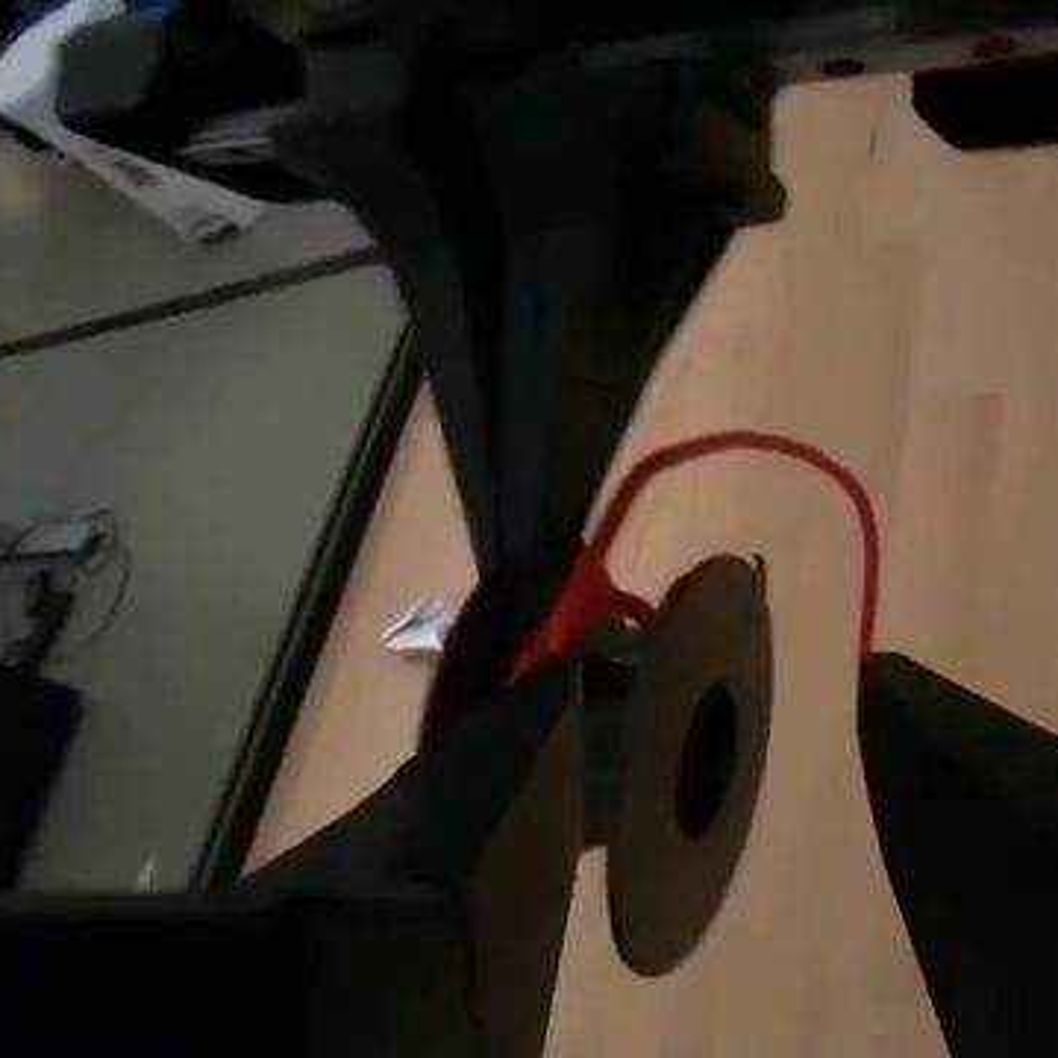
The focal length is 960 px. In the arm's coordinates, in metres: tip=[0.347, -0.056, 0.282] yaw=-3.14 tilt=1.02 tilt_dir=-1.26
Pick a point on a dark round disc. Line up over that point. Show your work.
Dark round disc: pixel (706, 665)
Going straight down, the gripper lands at: (1036, 1016)
Offset right in the image ≈ -0.017 m
Offset up in the image ≈ 0.024 m
Image right, in the arm's axes = (cos(yaw), sin(yaw)) = (cos(-3.14), sin(-3.14)) = (-1.000, -0.002)
Image up, in the arm's axes = (-sin(yaw), cos(yaw)) = (0.002, -1.000)
Move = offset right × image right + offset up × image up = -0.017 × (-1.000, -0.002) + 0.024 × (0.002, -1.000) = (0.017, -0.024) m
Target = tip + move = (0.347, -0.056) + (0.017, -0.024) = (0.364, -0.080) m
Length of the move = √(0.017² + (-0.024)²) = 0.029 m
Lined up before the move (within 0.02 m)? 0.029 ≥ 0.02, so no
